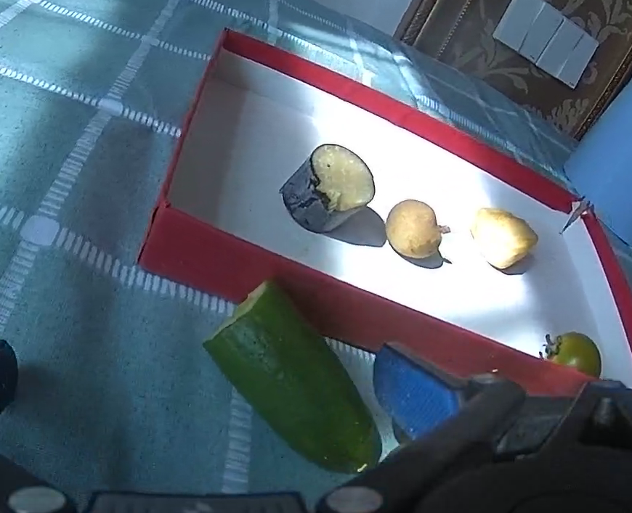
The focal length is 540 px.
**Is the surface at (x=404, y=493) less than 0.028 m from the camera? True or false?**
false

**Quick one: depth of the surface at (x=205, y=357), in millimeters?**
190 mm, roughly.

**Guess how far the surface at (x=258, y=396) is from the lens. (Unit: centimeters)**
It's about 17.2 cm away.

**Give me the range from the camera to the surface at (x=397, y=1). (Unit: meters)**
Depth: 0.691 m.

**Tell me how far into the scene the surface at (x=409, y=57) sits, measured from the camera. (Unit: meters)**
Estimated at 0.605 m.

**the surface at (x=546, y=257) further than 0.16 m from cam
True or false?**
true

